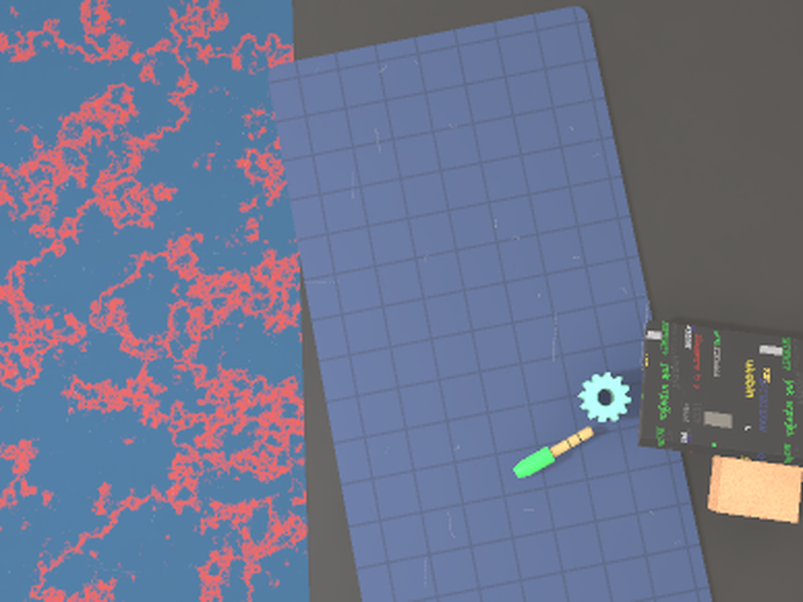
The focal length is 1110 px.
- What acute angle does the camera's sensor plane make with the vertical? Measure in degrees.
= 81
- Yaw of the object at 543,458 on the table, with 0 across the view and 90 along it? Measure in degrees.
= 29
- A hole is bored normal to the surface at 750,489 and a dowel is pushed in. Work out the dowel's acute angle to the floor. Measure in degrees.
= 90
